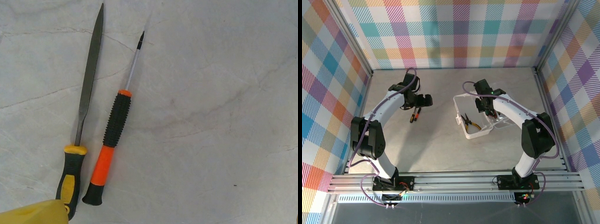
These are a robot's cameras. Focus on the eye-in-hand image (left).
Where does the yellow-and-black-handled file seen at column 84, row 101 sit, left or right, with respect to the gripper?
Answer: Left for the yellow-and-black-handled file seen at column 84, row 101.
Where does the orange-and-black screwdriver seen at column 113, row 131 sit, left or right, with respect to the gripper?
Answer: Left for the orange-and-black screwdriver seen at column 113, row 131.
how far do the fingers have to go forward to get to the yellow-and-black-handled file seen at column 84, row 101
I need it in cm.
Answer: It's 10.7 cm.
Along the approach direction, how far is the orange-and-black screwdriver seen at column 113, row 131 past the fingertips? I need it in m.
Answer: 0.094 m or so.
